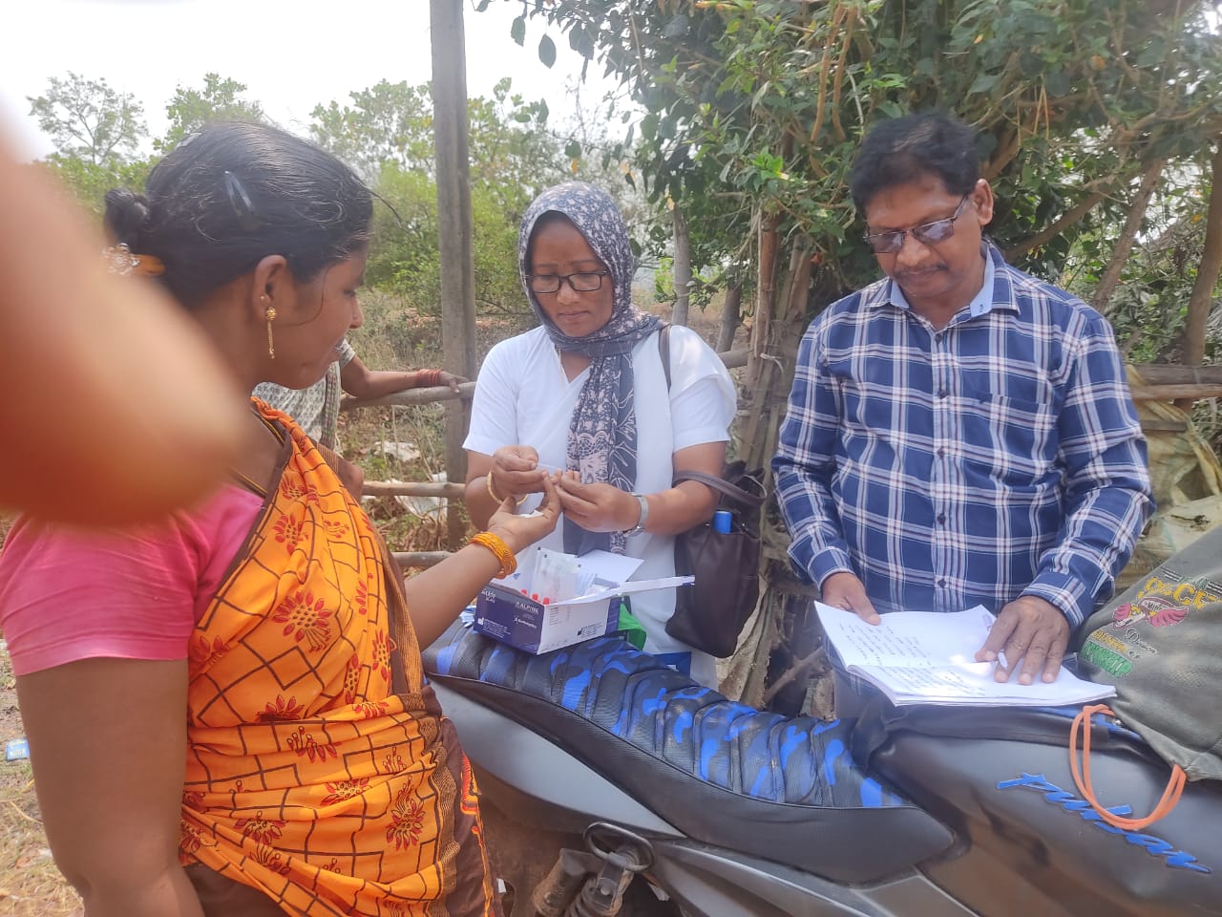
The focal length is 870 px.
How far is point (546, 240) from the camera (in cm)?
122.2
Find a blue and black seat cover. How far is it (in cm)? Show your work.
Location: (699, 756)
Edges: (439, 642), (934, 855)
Apparent size = sqrt((934 - 439)**2 + (855 - 642)**2) = 539 px
True size ~ 61.4 cm
Depth = focal length * true size / apparent size = 870 * 61.4 / 539 = 99.1 cm
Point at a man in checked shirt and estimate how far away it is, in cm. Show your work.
Location: (958, 418)
Edges: (895, 120), (1021, 682)
Apparent size = sqrt((1021 - 895)**2 + (682 - 120)**2) = 576 px
True size ~ 79.4 cm
Depth = focal length * true size / apparent size = 870 * 79.4 / 576 = 119.9 cm
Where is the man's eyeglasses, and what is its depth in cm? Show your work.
Location: (916, 231)
Edges: (871, 247), (962, 214)
Apparent size = sqrt((962 - 871)**2 + (247 - 214)**2) = 97 px
True size ~ 13.5 cm
Depth = focal length * true size / apparent size = 870 * 13.5 / 97 = 121.1 cm
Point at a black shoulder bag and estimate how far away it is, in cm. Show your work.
Location: (716, 555)
Edges: (667, 326), (721, 655)
Apparent size = sqrt((721 - 667)**2 + (655 - 326)**2) = 333 px
True size ~ 47.6 cm
Depth = focal length * true size / apparent size = 870 * 47.6 / 333 = 124.4 cm
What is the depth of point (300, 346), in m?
0.776
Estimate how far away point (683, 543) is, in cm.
126.4
